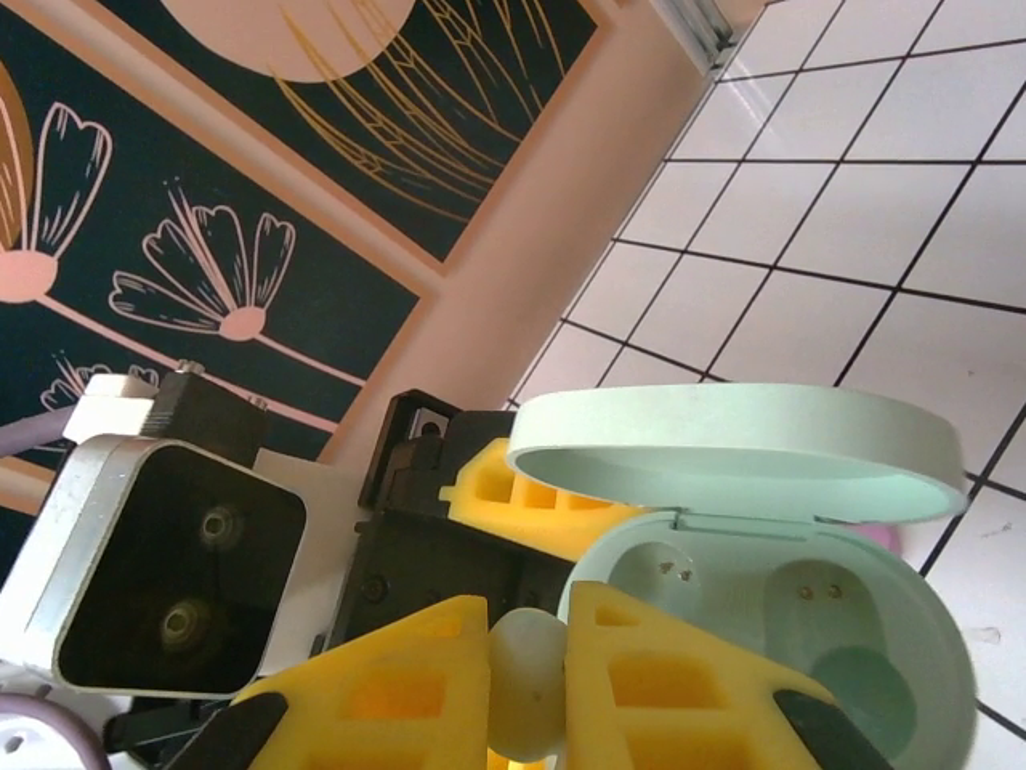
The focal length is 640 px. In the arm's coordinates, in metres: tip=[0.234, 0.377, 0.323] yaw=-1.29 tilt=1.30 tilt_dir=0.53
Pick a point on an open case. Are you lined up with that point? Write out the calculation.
Open case: pixel (946, 674)
Going straight down, the gripper lands: below the picture
Gap right in the picture ~ 0.044 m
Gap up in the picture ~ -0.010 m (measured in the arm's xy plane; from this camera angle, the point appears above the landing spot)
Picture right, in the arm's axes = (cos(yaw), sin(yaw)) = (cos(-1.29), sin(-1.29)) = (0.277, -0.961)
Picture up, in the arm's axes = (-sin(yaw), cos(yaw)) = (0.961, 0.277)
Move = gap right * picture right + gap up * picture up = 0.044 * (0.277, -0.961) + (-0.010) * (0.961, 0.277) = (0.003, -0.045) m
Goal = tip + move = (0.234, 0.377) + (0.003, -0.045) = (0.237, 0.332) m
Length of the move = sqrt(0.003**2 + (-0.045)**2) = 0.045 m
Lined up (within 0.02 m)? 0.045 >= 0.02, so no
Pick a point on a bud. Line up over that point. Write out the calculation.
Bud: pixel (526, 682)
Going straight down, the gripper lands: below the picture
Gap right in the picture ~ 0.007 m
Gap up in the picture ~ -0.011 m (measured in the arm's xy plane; from this camera angle, the point appears above the landing spot)
Picture right, in the arm's axes = (cos(yaw), sin(yaw)) = (cos(-1.29), sin(-1.29)) = (0.277, -0.961)
Picture up, in the arm's axes = (-sin(yaw), cos(yaw)) = (0.961, 0.277)
Move = gap right * picture right + gap up * picture up = 0.007 * (0.277, -0.961) + (-0.011) * (0.961, 0.277) = (-0.009, -0.010) m
Goal = tip + move = (0.234, 0.377) + (-0.009, -0.010) = (0.225, 0.367) m
Length of the move = sqrt((-0.009)**2 + (-0.010)**2) = 0.013 m
Already lined up (within 0.02 m)? 0.013 < 0.02, so yes
